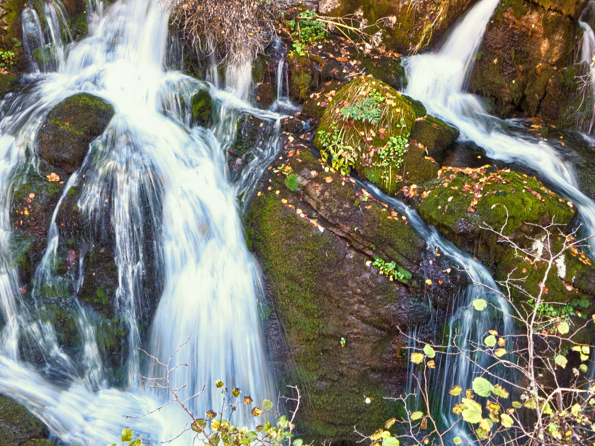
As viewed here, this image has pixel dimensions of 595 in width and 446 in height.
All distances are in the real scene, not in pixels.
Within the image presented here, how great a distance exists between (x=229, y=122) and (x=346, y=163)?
2.00 metres

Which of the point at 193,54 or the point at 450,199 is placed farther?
the point at 193,54

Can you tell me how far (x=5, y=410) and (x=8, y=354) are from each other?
89 cm

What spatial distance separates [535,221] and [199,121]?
466 cm

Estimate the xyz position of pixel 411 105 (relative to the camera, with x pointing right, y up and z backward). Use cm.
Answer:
(154, 158, -592)

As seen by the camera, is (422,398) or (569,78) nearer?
(422,398)

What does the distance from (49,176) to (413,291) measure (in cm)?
438

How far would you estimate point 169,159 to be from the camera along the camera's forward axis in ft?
19.8

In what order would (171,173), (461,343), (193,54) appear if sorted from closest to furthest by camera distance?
(461,343), (171,173), (193,54)

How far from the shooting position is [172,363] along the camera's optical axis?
210 inches

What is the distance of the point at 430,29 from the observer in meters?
7.45

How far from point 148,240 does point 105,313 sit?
0.90 meters

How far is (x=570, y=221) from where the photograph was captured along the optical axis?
4.83m

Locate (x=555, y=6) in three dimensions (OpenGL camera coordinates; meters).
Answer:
(4.01, 3.37, -6.53)

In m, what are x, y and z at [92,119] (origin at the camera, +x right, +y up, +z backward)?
(-2.55, 1.31, -6.06)

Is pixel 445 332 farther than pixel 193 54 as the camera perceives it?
No

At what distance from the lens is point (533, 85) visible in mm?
6789

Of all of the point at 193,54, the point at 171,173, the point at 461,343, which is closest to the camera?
the point at 461,343

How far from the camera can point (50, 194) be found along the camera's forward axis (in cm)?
554

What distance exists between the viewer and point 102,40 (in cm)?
735

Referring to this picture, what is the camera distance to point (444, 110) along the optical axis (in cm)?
688

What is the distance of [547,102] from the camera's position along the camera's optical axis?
6749 millimetres

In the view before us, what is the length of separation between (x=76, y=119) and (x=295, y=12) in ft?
12.5
